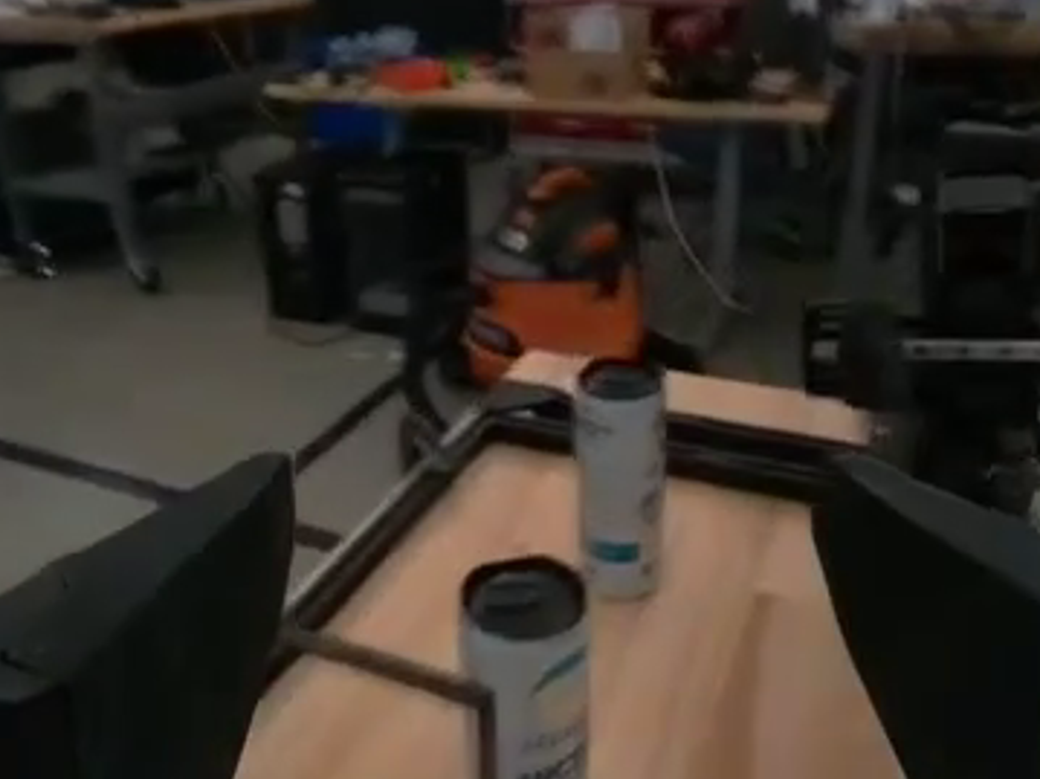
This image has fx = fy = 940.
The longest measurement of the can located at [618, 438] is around 159 mm.
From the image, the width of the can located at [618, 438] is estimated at 53 mm.
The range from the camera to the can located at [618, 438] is 570 mm.
